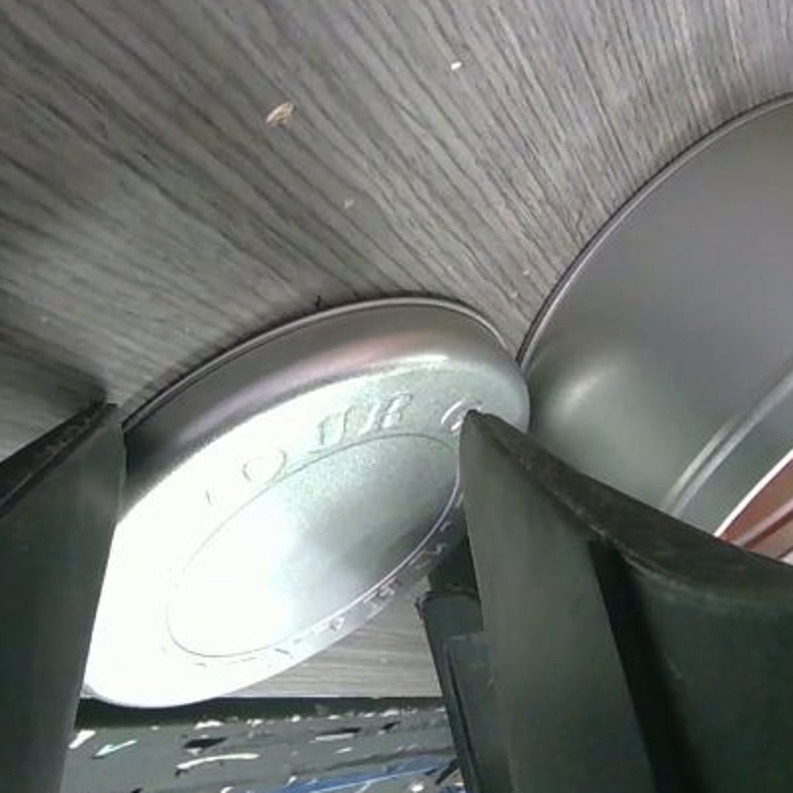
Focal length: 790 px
**Question:** In 3D, how far are the fingertips from the lid located at <292, 498>, in centimeters?
**Answer:** About 3.0 cm.

